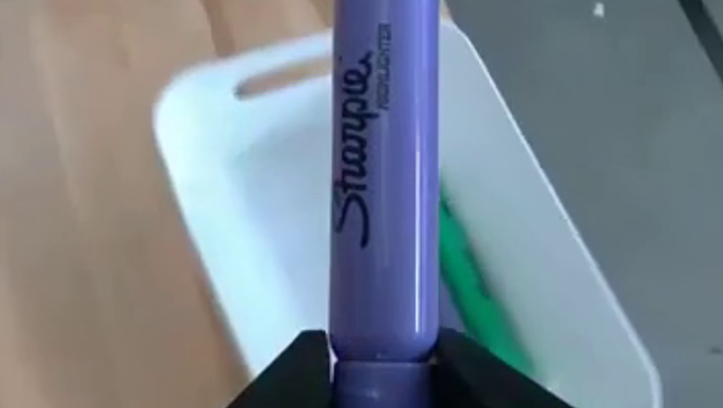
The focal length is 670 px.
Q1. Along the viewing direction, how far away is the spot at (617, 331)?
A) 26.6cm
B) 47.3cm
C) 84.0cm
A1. A

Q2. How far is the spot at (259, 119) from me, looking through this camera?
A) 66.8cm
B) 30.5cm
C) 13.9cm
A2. B

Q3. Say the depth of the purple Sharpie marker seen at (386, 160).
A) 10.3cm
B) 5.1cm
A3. A

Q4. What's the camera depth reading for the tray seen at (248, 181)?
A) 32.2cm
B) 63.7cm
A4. A

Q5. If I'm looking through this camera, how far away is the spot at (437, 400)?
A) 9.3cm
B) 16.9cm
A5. A

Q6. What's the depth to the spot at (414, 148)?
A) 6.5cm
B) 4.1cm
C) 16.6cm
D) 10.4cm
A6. D

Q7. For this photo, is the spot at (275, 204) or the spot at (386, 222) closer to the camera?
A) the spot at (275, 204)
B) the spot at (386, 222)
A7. B

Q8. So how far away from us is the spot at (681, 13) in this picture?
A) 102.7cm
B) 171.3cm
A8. B

